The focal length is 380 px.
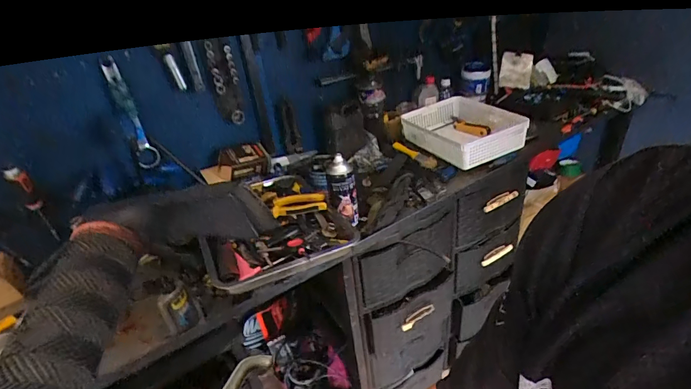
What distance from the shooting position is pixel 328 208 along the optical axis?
2.893ft

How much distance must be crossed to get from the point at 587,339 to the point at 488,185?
3.067ft

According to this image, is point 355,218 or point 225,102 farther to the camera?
point 225,102

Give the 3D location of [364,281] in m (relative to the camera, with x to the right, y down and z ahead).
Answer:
(0.048, 0.219, 0.970)

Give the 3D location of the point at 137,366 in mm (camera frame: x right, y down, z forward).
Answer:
(-383, 317, 710)

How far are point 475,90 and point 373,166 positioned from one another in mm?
550

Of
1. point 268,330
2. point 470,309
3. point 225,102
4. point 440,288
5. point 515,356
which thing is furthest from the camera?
point 268,330

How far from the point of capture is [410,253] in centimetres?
101.0

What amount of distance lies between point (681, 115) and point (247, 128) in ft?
4.773

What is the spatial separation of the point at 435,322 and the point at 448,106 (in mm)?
736

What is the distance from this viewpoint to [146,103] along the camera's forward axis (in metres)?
0.939

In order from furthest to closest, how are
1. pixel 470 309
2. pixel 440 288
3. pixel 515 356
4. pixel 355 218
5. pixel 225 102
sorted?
pixel 470 309
pixel 440 288
pixel 225 102
pixel 355 218
pixel 515 356

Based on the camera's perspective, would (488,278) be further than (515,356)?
Yes

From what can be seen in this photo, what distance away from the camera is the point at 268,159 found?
1.092 m

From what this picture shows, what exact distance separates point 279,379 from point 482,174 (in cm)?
103.5

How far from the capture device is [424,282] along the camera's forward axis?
43.17 inches

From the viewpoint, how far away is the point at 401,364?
4.006 ft

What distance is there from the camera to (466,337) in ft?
4.485

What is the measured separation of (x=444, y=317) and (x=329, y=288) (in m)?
0.451

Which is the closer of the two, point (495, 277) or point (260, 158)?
point (260, 158)

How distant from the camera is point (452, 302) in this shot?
1.259 m

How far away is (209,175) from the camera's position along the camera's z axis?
3.329ft

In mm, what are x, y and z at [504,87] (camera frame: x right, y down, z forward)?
(612, -412, 1465)
